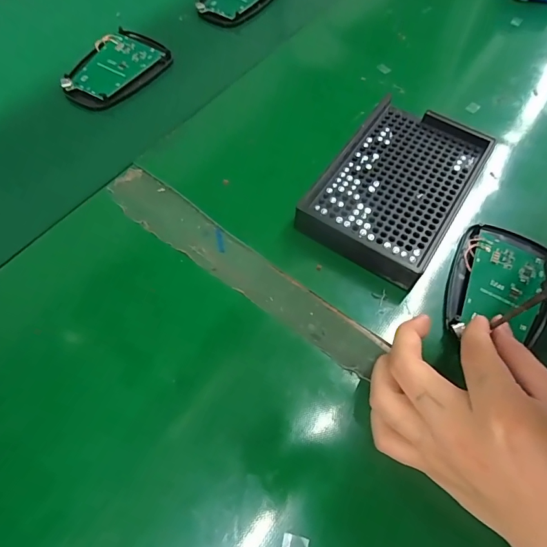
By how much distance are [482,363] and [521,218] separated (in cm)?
15.4

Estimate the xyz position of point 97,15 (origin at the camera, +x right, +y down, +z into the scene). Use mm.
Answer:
(-267, -392, 602)

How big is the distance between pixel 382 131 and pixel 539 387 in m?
0.21

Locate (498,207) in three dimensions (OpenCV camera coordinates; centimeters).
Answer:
(16.5, -4.8, 29.1)

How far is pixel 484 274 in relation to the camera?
0.26 meters

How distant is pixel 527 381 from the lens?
0.627 feet

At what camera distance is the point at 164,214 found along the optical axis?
284 millimetres

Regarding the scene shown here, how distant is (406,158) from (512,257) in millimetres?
101

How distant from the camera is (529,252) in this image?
26.8 cm

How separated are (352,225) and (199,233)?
105 millimetres

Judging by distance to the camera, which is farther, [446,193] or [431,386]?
[446,193]

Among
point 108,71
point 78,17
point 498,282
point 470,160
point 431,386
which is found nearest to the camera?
point 431,386

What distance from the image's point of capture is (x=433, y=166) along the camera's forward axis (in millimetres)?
292

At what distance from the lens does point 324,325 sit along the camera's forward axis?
0.807 feet

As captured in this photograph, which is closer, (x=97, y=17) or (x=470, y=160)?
(x=470, y=160)

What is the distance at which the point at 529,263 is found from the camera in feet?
0.86

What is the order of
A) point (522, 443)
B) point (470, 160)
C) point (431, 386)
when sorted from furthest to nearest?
point (470, 160), point (431, 386), point (522, 443)

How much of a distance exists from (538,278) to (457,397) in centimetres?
12.8

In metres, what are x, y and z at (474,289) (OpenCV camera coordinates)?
(0.127, 0.010, 0.252)

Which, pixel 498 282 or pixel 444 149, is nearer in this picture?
pixel 498 282

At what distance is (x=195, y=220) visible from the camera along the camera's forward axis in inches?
11.13

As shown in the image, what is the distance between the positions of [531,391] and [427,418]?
5.2 cm

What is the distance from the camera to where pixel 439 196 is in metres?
0.28
